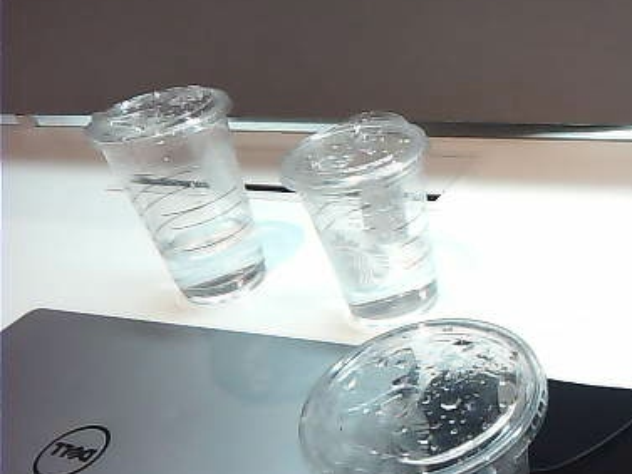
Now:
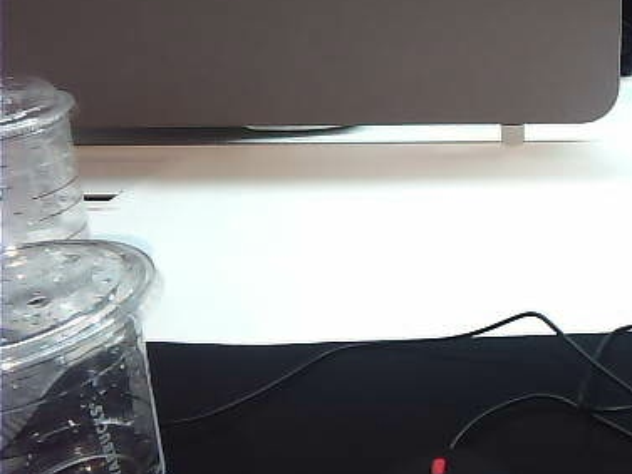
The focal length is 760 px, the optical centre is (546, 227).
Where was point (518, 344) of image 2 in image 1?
out of view
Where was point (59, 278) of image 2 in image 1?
[462, 370]
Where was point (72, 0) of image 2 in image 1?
[401, 8]
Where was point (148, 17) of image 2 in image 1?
[465, 22]
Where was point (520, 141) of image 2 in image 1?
out of view
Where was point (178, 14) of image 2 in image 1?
[492, 19]
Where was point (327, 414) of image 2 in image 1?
out of view
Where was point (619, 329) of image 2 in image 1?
out of view
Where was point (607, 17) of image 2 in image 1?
out of view
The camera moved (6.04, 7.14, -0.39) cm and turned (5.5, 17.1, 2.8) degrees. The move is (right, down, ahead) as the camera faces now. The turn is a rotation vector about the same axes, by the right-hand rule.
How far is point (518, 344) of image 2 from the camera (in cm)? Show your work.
Match in image 1: out of view, so can't triangulate
Depth ~ 42.2 cm
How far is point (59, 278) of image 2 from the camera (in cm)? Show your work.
Match in image 1: (462, 370)
Lens distortion: small
Without the rotation = (462, 370) rotated by (-5.5, -17.1, -2.8) degrees = (222, 473)
Disparity in y = 473 - 278 = 195 px
Pixels from centre = 473 - 227 = 246 px
Depth = (focal length * move down - pixels from centre * move ahead) / disparity = (760 * 7.14 - 246 * (-0.39)) / 195 = (5426.4 - (-95.94)) / 195 = 5522.34 / 195 = 28.3 cm
